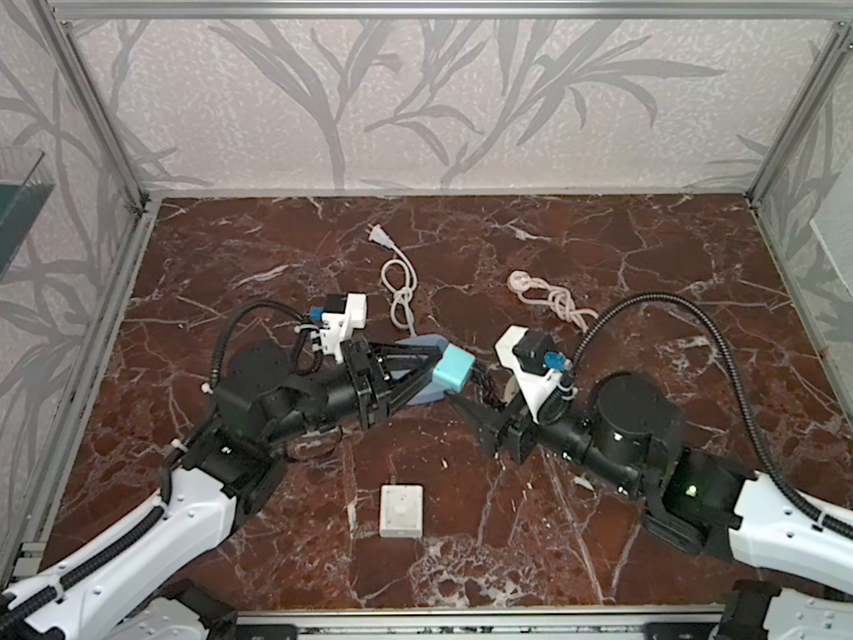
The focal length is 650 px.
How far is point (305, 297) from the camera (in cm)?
109.4
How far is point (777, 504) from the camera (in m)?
0.531
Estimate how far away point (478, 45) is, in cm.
105.5
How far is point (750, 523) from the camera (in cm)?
52.7
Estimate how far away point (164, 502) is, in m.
0.535
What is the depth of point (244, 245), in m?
1.168
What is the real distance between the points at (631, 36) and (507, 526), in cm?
76.0
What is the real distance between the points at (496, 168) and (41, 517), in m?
0.912
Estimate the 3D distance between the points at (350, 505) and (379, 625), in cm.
14.6
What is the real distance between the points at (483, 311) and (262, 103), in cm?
51.9
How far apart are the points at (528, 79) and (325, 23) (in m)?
0.346
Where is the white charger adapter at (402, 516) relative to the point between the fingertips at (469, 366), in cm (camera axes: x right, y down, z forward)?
-7.7, 21.3, 12.1
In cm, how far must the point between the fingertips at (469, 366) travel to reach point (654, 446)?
22.3
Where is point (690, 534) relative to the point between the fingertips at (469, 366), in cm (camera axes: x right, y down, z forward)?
17.4, 11.3, -16.2
